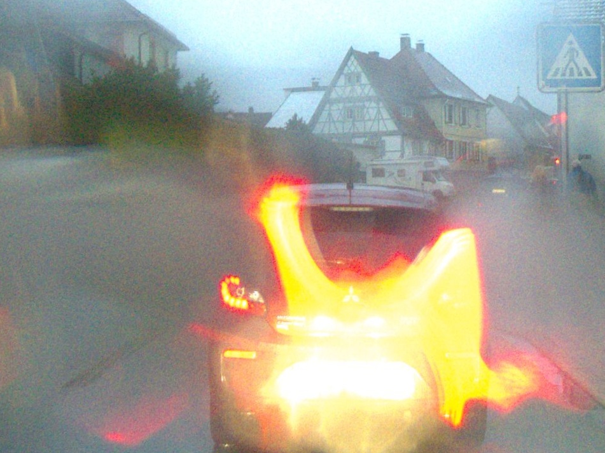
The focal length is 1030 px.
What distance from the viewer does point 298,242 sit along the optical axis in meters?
5.66

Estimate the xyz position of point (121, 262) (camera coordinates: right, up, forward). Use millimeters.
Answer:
(-3242, -603, 18771)

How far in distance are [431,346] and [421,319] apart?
0.50 ft

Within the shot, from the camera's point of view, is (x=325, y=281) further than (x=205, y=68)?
No

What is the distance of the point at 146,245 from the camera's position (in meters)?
22.9

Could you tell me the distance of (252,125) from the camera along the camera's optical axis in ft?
115

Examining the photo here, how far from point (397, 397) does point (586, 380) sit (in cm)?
289

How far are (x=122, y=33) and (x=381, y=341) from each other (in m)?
52.3

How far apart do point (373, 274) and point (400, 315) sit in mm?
257

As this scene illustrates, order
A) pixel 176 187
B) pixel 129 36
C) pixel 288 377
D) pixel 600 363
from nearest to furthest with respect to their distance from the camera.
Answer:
1. pixel 288 377
2. pixel 600 363
3. pixel 176 187
4. pixel 129 36

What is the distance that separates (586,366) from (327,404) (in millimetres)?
3571

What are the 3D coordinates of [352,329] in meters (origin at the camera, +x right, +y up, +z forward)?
(0.27, -0.52, 5.52)

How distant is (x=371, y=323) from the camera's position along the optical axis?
550 centimetres

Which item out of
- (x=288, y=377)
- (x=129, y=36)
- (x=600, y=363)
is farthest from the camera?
(x=129, y=36)

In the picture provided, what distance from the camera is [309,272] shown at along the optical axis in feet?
18.2

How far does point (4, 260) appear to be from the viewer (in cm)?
1943

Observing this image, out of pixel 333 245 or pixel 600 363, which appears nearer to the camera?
pixel 333 245

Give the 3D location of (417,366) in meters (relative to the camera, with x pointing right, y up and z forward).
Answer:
(0.61, -0.71, 5.46)

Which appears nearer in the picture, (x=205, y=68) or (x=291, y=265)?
(x=291, y=265)

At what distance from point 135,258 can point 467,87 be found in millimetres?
9115

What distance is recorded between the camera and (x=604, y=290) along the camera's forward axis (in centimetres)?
1269

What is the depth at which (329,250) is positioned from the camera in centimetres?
558

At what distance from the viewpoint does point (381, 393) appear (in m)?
5.44
